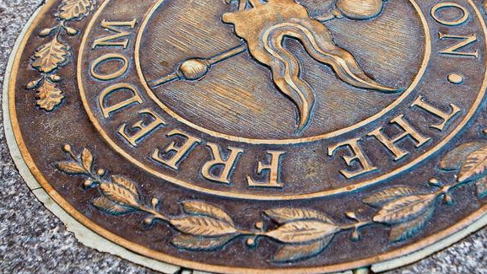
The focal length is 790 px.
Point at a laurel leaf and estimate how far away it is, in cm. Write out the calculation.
Location: (302, 231)
Edge pixels: (267, 234), (338, 228)
Apparent size = √((338 - 267)² + (234 - 228)²) = 71 px
Real size ≈ 4.0 cm
Distance from the camera = focal length × real size / apparent size = 790 × 4.0 / 71 = 44.5 cm
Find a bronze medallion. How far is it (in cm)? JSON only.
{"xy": [288, 94], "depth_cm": 49.2}
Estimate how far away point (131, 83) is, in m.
0.510
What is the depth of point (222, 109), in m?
0.491
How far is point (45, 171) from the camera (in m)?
0.474
